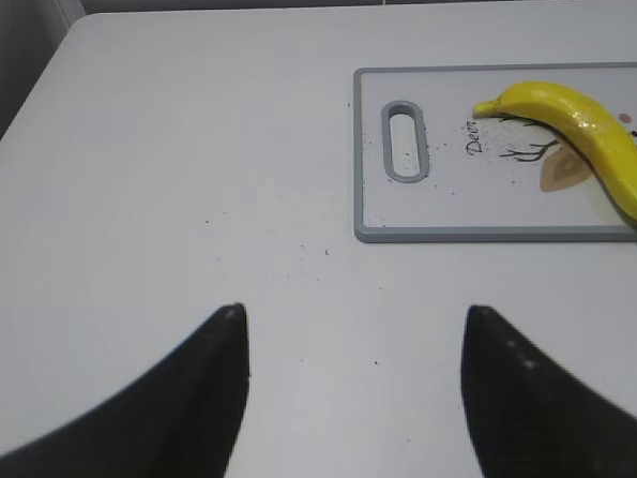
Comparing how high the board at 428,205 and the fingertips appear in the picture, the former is higher.
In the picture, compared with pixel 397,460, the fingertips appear higher.
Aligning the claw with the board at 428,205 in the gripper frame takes 65 mm right and 80 mm down.
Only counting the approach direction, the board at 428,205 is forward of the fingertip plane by 307 mm.
